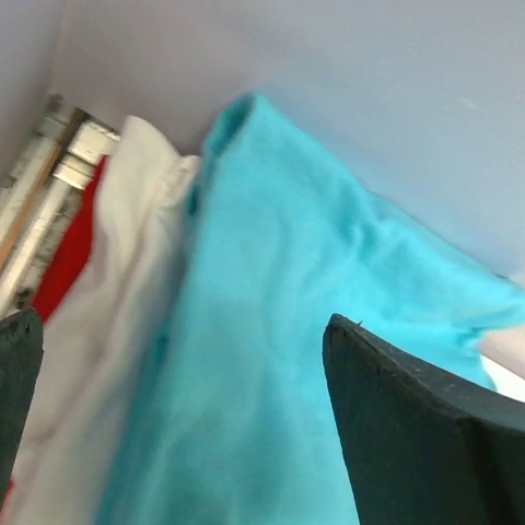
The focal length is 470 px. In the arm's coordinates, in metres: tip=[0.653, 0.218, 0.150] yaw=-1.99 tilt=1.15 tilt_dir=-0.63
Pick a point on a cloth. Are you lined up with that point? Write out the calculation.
Cloth: pixel (105, 323)
Where the gripper would land if it went straight down: (131, 333)
Offset right in the picture ≈ -0.010 m
Offset up in the picture ≈ 0.004 m
Picture right, in the arm's axes = (cos(yaw), sin(yaw)) = (cos(-1.99), sin(-1.99)) = (-0.407, -0.913)
Picture up, in the arm's axes = (-sin(yaw), cos(yaw)) = (0.913, -0.407)
Move = offset right × picture right + offset up × picture up = -0.010 × (-0.407, -0.913) + 0.004 × (0.913, -0.407) = (0.008, 0.008) m
New position = tip + move = (0.653, 0.218) + (0.008, 0.008) = (0.661, 0.226) m
Distance to move = √(0.008² + 0.008²) = 0.011 m
Lined up (within 0.02 m)? 0.011 < 0.02, so yes
